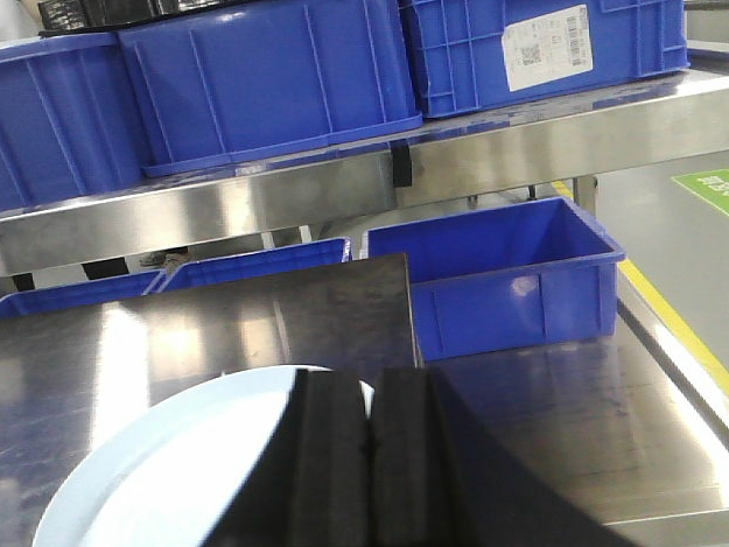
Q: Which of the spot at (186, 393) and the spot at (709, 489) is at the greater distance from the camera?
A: spot at (709, 489)
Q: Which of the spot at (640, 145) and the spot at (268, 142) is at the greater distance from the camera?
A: spot at (268, 142)
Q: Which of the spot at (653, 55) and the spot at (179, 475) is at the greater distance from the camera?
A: spot at (653, 55)
